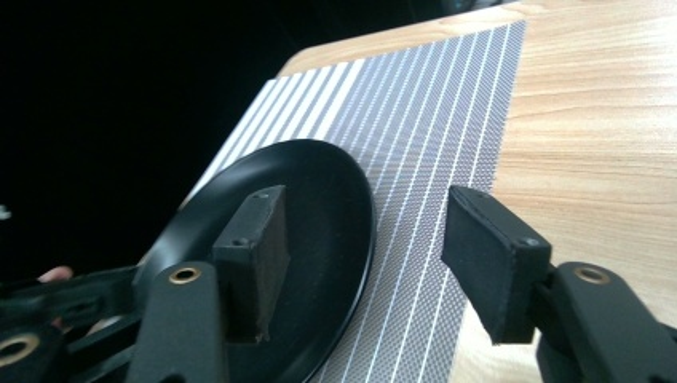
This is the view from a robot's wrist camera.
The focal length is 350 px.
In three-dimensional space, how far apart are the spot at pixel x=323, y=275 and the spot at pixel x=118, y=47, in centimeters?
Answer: 85.2
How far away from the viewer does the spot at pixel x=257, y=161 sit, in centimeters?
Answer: 29.9
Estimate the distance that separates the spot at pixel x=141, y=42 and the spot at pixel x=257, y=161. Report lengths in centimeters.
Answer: 74.4
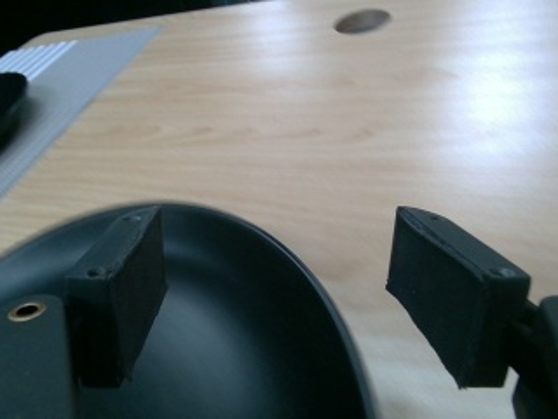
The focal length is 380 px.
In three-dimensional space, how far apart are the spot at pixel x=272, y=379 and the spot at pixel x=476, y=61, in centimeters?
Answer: 24.8
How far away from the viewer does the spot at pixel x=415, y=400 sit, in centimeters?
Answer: 14.0
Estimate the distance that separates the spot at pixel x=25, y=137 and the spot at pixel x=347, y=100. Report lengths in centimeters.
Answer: 30.9
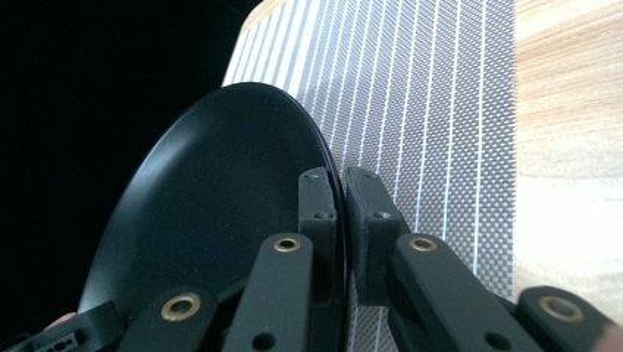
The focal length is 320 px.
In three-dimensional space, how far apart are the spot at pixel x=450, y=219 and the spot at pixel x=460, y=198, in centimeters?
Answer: 1.0
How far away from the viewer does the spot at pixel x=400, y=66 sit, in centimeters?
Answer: 18.3
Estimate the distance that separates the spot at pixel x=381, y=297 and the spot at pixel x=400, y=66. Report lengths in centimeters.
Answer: 14.3
